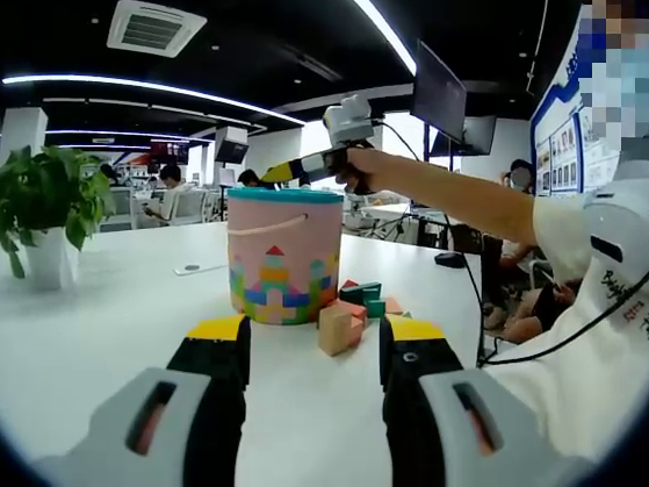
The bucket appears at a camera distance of 32.9 centimeters.
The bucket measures 17.1 centimeters across.
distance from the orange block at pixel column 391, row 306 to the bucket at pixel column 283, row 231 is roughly 23.4 centimeters
